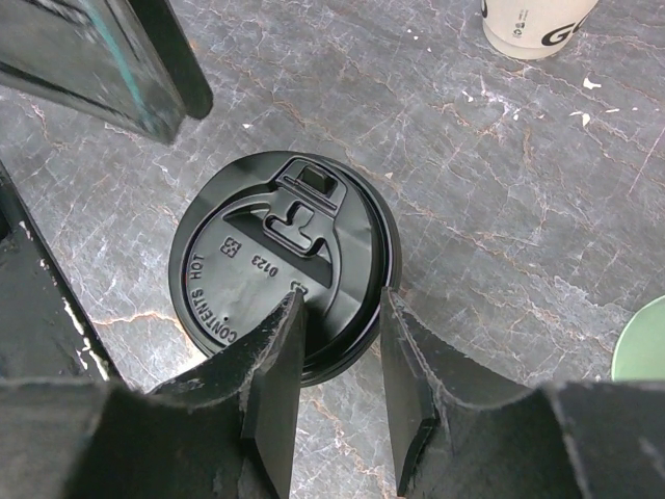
The gripper needs to line up with the round black plastic lid at pixel (286, 228); what side-to-side move does that take?
0.021 meters left
Camera-to-round black plastic lid at pixel (286, 228) range?
0.165 meters
